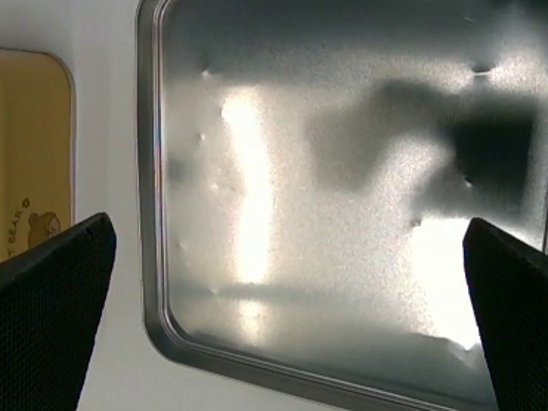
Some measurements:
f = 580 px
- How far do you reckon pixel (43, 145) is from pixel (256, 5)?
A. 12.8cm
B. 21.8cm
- A
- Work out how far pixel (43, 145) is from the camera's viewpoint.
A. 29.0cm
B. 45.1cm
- A
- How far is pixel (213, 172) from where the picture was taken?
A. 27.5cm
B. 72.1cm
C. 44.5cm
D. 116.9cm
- A
